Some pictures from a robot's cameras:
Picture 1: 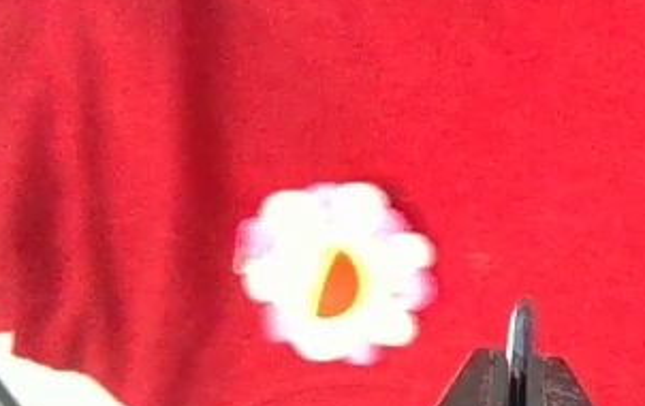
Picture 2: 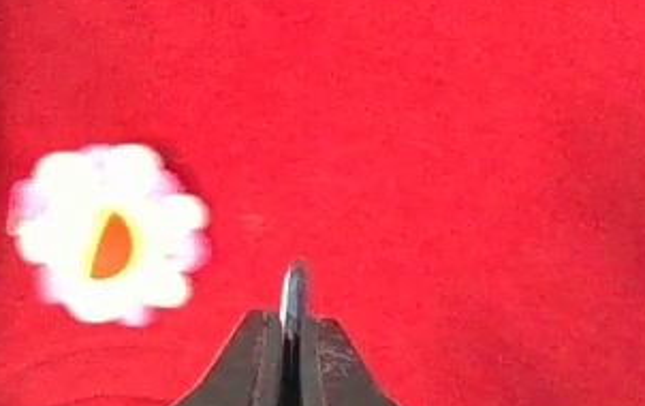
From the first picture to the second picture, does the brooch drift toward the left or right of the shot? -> left
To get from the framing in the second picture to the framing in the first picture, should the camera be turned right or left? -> left
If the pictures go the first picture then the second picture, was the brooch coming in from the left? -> no
